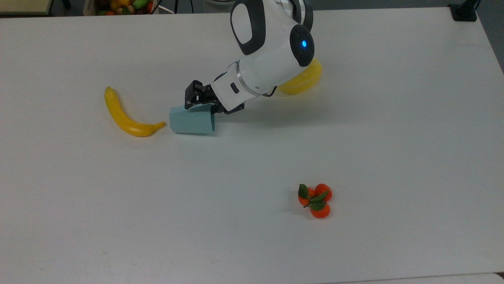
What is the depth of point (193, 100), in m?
0.808
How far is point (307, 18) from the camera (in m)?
0.695
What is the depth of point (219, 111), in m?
0.856
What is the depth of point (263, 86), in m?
0.674
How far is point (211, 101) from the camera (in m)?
0.786
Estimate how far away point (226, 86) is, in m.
0.672
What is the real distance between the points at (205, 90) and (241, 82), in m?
0.123
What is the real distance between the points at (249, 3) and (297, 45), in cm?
11.6
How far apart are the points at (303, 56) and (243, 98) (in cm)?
14.6
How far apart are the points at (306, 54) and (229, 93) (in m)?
0.162
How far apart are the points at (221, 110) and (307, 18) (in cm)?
29.3
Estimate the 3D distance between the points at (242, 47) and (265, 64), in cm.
5.9
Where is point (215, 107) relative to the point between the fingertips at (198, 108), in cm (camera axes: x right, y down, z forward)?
4.5, -0.1, -0.8
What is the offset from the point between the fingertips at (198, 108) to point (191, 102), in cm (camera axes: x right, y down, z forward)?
-0.7, -0.8, -6.0
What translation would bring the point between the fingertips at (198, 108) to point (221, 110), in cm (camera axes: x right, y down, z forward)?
5.9, 0.6, -2.2
